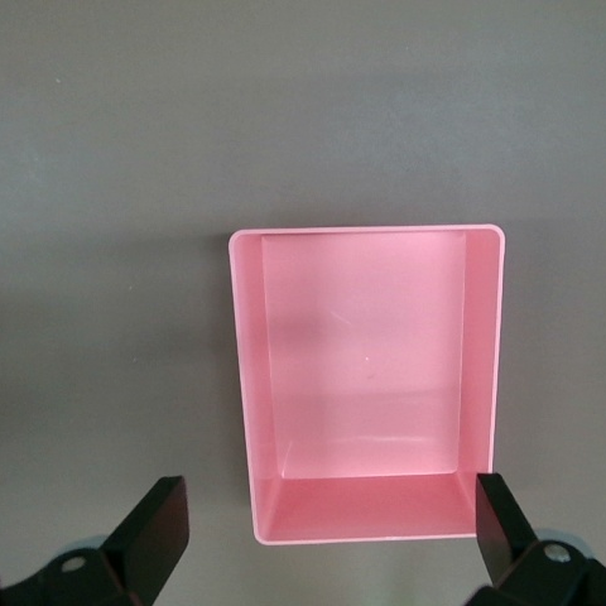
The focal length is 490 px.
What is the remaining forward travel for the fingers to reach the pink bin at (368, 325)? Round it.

about 38 cm

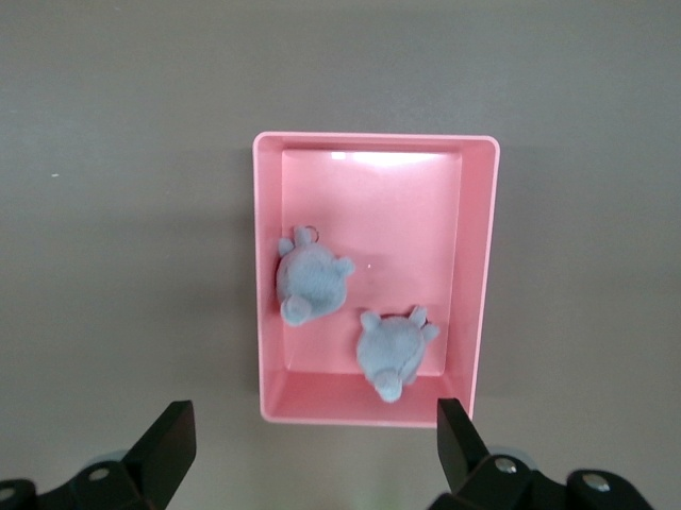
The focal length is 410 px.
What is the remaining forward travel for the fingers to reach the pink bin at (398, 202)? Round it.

about 36 cm

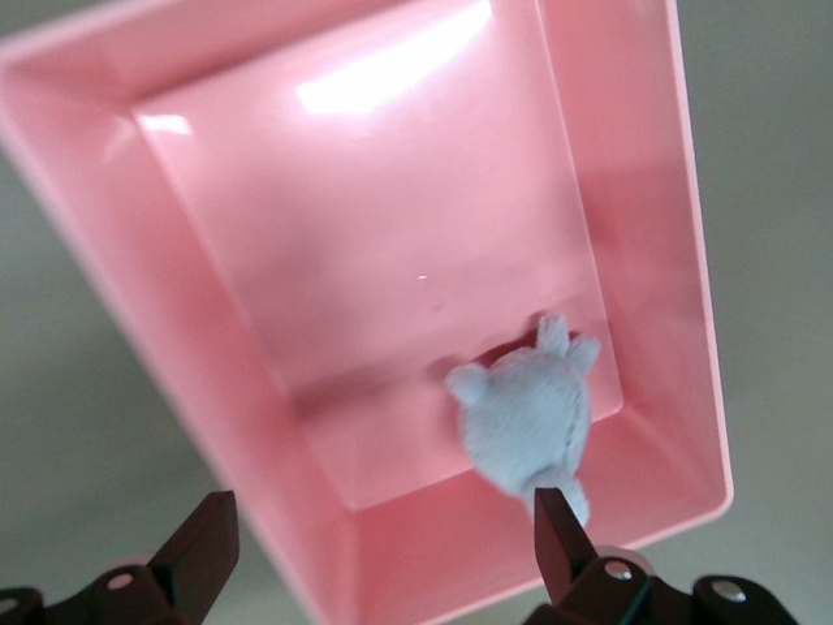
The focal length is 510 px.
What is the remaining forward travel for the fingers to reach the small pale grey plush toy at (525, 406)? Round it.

about 12 cm

